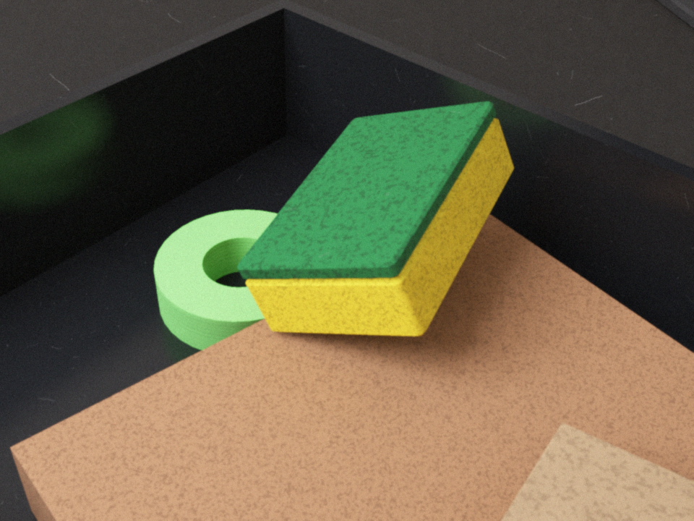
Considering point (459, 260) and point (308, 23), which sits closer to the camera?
point (459, 260)

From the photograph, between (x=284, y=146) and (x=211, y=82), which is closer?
(x=211, y=82)

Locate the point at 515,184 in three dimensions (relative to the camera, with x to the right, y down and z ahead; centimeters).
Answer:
(7.3, -3.3, 39.5)

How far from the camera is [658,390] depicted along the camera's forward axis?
307 mm

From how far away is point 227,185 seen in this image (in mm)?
450

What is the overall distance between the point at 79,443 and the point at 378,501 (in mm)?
95

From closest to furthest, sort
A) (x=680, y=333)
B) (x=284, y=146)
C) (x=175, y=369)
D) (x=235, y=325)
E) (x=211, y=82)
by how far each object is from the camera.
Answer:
1. (x=175, y=369)
2. (x=235, y=325)
3. (x=680, y=333)
4. (x=211, y=82)
5. (x=284, y=146)

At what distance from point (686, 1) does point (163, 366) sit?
0.45m

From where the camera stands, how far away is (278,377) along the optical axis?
0.31 metres

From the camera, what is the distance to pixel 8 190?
36.4 centimetres

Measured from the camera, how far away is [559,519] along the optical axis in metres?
0.23

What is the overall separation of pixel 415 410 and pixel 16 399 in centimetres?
15.3

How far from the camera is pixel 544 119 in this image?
1.209 ft

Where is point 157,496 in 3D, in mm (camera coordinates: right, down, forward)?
(-56, 70, 270)

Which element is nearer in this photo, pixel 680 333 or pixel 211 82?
pixel 680 333

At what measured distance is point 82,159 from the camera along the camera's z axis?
386 millimetres

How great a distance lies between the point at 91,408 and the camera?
295 millimetres

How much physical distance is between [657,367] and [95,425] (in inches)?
7.46

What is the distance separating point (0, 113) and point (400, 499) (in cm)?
34.5

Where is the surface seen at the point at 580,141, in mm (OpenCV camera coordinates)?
(93, -47, 362)

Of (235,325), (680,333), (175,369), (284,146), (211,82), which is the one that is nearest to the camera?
(175,369)

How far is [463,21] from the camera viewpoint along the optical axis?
1.979 ft

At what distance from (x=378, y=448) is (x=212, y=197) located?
7.71 inches
